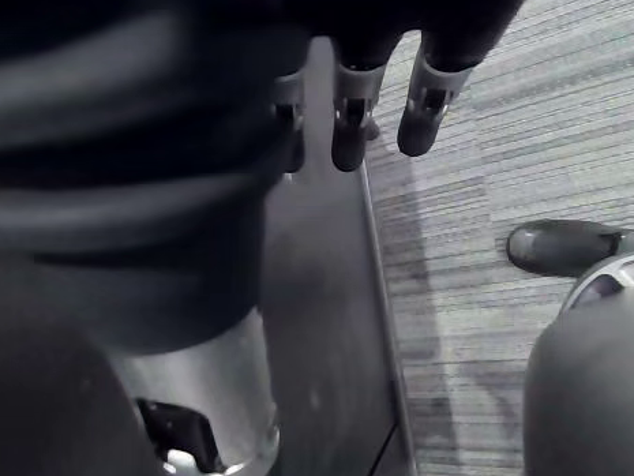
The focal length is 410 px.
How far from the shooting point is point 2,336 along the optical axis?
7.2 cm

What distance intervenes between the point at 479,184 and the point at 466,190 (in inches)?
0.64

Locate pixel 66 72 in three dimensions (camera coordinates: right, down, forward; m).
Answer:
(-0.027, -0.018, 0.043)

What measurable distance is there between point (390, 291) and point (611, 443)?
0.48 metres

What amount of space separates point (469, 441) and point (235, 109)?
63.2cm

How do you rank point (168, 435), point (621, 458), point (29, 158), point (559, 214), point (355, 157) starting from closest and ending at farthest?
1. point (29, 158)
2. point (168, 435)
3. point (621, 458)
4. point (355, 157)
5. point (559, 214)

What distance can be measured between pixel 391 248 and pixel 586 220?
0.24 metres

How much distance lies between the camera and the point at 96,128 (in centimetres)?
4.6

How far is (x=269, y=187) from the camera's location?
0.213 feet

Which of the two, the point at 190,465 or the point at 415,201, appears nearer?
the point at 190,465

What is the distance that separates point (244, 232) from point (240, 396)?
0.03 meters

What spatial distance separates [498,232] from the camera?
562mm

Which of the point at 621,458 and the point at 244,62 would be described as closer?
the point at 244,62

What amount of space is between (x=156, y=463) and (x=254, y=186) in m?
0.08

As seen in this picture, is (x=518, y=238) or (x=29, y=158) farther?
(x=518, y=238)

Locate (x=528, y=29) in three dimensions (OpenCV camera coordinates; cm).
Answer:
(26.9, -26.6, 56.0)

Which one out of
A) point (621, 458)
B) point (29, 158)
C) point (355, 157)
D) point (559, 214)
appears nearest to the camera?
point (29, 158)

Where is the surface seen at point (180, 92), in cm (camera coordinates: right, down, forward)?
(-1.6, -1.7, 4.7)

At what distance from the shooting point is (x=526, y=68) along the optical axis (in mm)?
558

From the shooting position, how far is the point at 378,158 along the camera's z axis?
62.9 cm

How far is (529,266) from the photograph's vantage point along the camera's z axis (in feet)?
1.78

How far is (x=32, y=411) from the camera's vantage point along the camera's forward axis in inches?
2.89

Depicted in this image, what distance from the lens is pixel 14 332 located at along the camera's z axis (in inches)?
2.90
